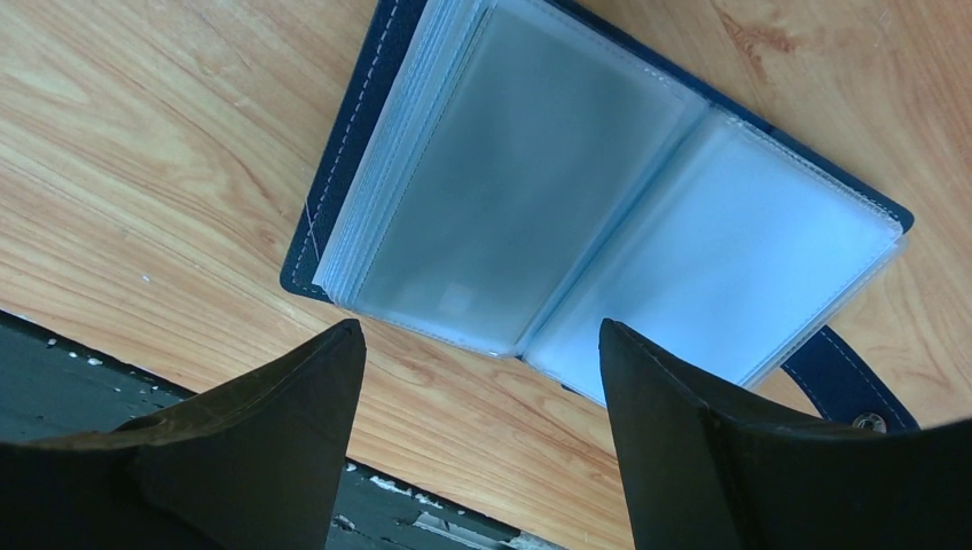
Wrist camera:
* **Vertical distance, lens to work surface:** 13 centimeters
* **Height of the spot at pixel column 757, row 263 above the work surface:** 2 centimeters
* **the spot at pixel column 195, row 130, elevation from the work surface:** 0 centimeters
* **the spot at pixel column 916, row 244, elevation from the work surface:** 0 centimeters
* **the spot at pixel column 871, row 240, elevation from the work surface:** 2 centimeters
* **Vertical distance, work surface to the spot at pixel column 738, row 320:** 2 centimeters
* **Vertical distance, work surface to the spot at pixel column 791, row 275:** 2 centimeters
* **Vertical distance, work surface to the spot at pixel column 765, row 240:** 2 centimeters
